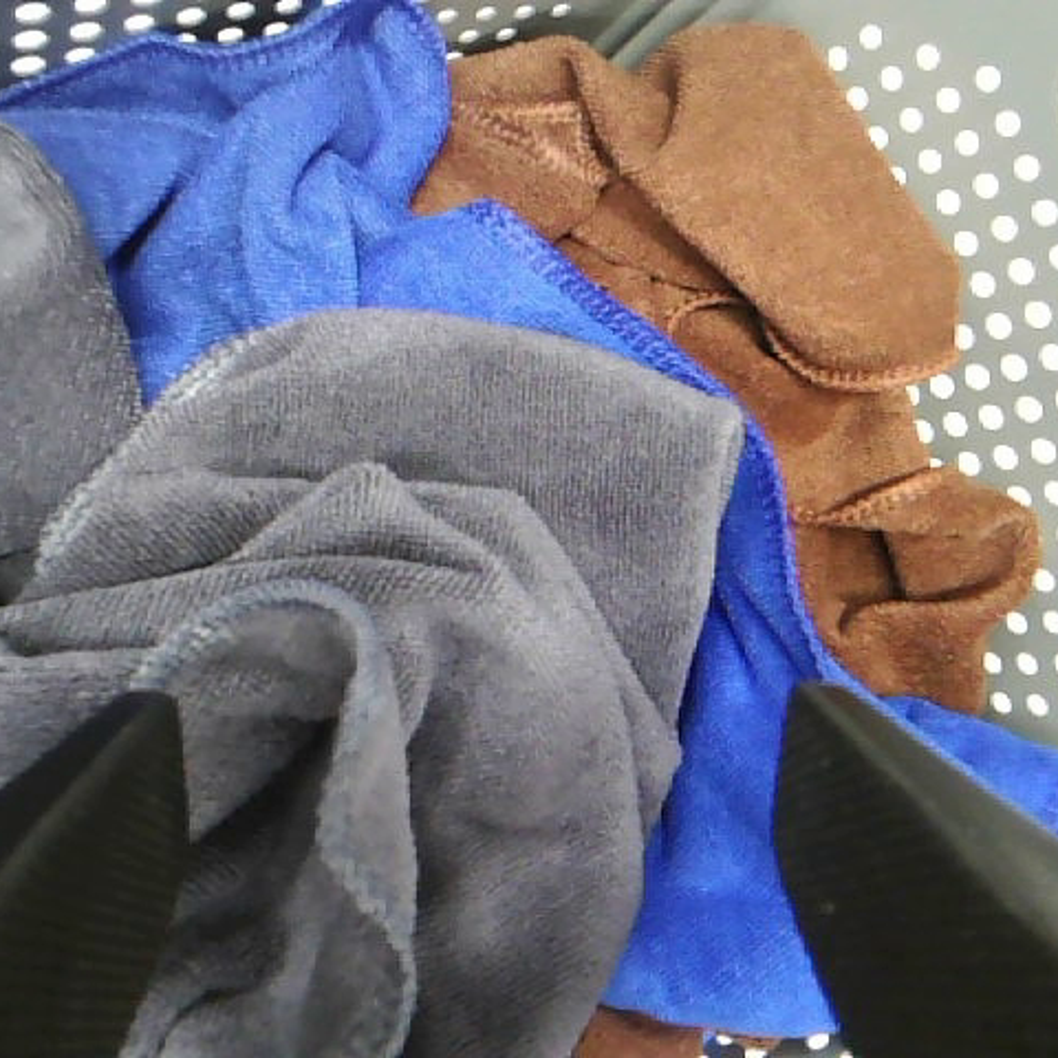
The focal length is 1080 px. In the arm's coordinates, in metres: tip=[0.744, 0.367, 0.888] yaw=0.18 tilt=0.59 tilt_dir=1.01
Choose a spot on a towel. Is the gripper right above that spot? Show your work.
Towel: at (417, 629)
Where the gripper would land: (413, 738)
Offset right in the picture ≈ 0.015 m
Offset up in the picture ≈ 0.011 m
Picture right, in the arm's axes = (cos(yaw), sin(yaw)) = (cos(0.18), sin(0.18)) = (0.984, 0.179)
Picture up, in the arm's axes = (-sin(yaw), cos(yaw)) = (-0.179, 0.984)
Move = offset right × picture right + offset up × picture up = 0.015 × (0.984, 0.179) + 0.011 × (-0.179, 0.984) = (0.013, 0.014) m
Target = tip + move = (0.744, 0.367) + (0.013, 0.014) = (0.757, 0.381) m
Distance to move = √(0.013² + 0.014²) = 0.019 m
Lined up (within 0.02 m)? 0.019 < 0.02, so yes
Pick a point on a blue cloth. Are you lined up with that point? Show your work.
Blue cloth: at (241, 177)
Where the gripper would land: (413, 738)
Offset right in the picture ≈ -0.005 m
Offset up in the picture ≈ 0.096 m
Picture right, in the arm's axes = (cos(yaw), sin(yaw)) = (cos(0.18), sin(0.18)) = (0.984, 0.179)
Picture up, in the arm's axes = (-sin(yaw), cos(yaw)) = (-0.179, 0.984)
Move = offset right × picture right + offset up × picture up = -0.005 × (0.984, 0.179) + 0.096 × (-0.179, 0.984) = (-0.022, 0.094) m
Target = tip + move = (0.744, 0.367) + (-0.022, 0.094) = (0.722, 0.461) m
Distance to move = √((-0.022)² + 0.094²) = 0.097 m
Lined up (within 0.02 m)? 0.097 ≥ 0.02, so no
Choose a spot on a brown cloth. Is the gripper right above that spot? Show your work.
Brown cloth: at (715, 186)
Where the gripper would land: (413, 738)
Offset right in the picture ≈ 0.098 m
Offset up in the picture ≈ 0.106 m
Picture right, in the arm's axes = (cos(yaw), sin(yaw)) = (cos(0.18), sin(0.18)) = (0.984, 0.179)
Picture up, in the arm's axes = (-sin(yaw), cos(yaw)) = (-0.179, 0.984)
Move = offset right × picture right + offset up × picture up = 0.098 × (0.984, 0.179) + 0.106 × (-0.179, 0.984) = (0.077, 0.122) m
Target = tip + move = (0.744, 0.367) + (0.077, 0.122) = (0.821, 0.489) m
Distance to move = √(0.077² + 0.122²) = 0.144 m
Lined up (within 0.02 m)? 0.144 ≥ 0.02, so no
